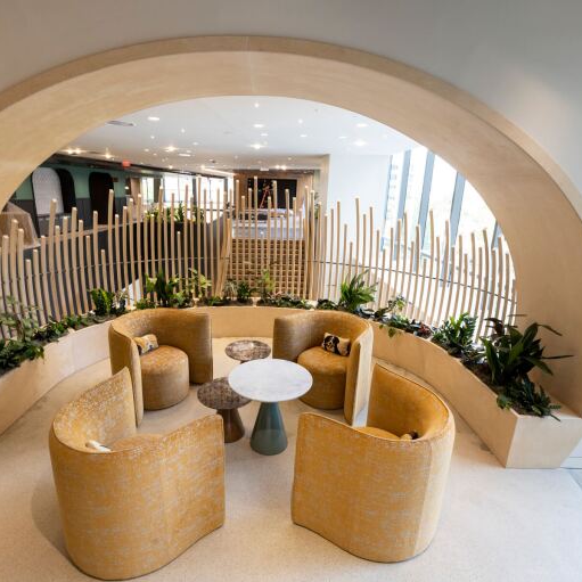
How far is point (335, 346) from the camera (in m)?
4.227
